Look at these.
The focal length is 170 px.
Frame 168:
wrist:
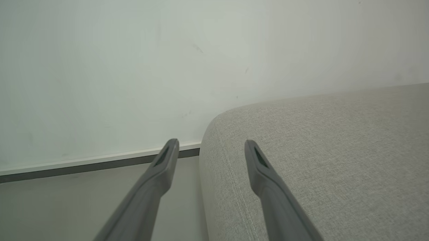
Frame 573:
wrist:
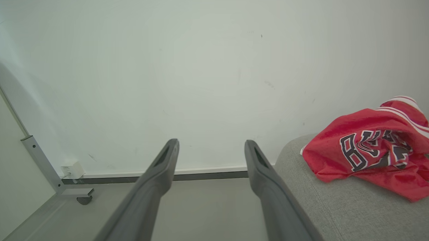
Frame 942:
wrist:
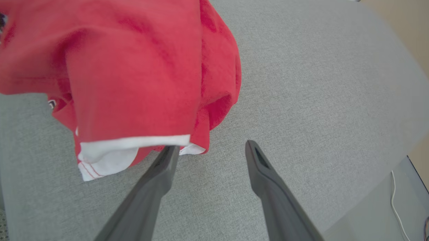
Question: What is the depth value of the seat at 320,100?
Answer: 246 mm.

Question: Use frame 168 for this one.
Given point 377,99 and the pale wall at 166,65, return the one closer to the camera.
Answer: Point 377,99.

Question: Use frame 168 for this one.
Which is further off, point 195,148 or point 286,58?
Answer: Point 195,148.

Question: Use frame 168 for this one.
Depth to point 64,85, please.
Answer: 503 mm.

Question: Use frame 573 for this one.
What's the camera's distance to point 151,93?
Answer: 685 mm.

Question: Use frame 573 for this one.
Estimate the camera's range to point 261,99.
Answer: 647 mm.

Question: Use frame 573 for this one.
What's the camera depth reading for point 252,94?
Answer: 643 mm.

